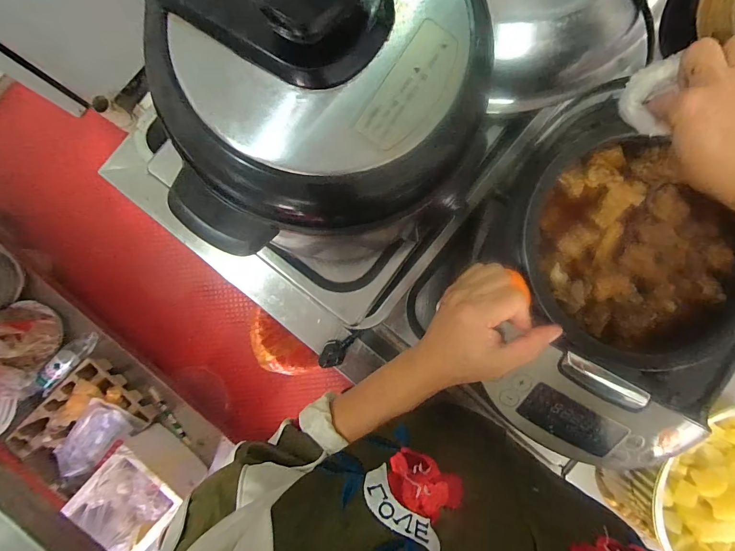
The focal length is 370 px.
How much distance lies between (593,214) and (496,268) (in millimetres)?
139

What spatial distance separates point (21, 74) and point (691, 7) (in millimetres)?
1293

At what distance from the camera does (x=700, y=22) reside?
28.5 centimetres

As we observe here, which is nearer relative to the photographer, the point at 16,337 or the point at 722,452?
the point at 722,452

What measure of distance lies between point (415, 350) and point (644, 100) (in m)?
0.298

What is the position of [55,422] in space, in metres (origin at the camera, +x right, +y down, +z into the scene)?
(-0.815, 0.385, 0.961)

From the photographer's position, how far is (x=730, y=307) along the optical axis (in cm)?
35.3

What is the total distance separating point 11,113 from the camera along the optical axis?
103.1cm

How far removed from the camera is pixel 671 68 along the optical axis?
306 millimetres

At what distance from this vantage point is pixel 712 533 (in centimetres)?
44.1

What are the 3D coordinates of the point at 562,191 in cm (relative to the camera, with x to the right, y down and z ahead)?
(19.6, -8.5, 37.0)

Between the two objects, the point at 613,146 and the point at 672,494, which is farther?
the point at 672,494

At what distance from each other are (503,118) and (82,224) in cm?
132.5

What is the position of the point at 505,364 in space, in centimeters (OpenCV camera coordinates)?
(11.3, 7.3, 30.0)

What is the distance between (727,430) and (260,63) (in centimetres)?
66.2

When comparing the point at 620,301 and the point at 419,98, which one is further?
the point at 620,301

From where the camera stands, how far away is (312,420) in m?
0.343

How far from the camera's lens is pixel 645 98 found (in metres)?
0.321

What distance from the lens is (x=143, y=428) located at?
0.981 metres

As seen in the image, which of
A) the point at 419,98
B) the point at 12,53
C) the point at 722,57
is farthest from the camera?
the point at 12,53

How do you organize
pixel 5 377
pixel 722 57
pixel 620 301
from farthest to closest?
1. pixel 5 377
2. pixel 620 301
3. pixel 722 57

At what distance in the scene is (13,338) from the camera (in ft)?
3.062

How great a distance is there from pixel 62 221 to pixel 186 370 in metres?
0.614
